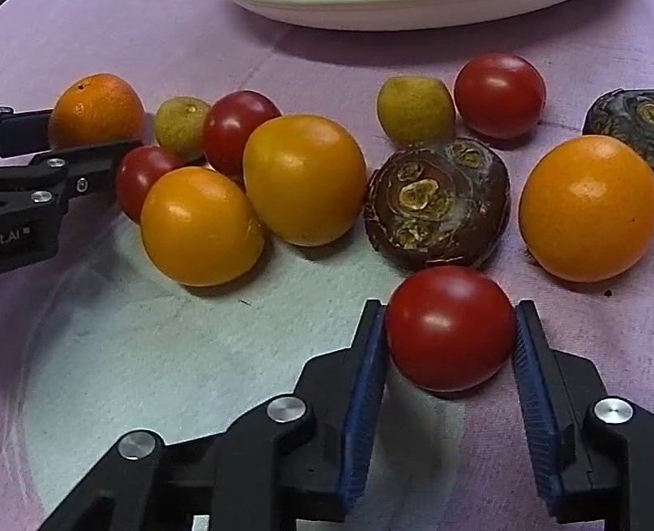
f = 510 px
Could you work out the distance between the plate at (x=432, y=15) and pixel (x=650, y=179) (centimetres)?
10.7

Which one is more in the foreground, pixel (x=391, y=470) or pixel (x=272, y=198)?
pixel (x=391, y=470)

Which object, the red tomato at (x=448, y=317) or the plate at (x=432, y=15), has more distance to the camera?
plate

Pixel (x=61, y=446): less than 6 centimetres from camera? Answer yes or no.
no

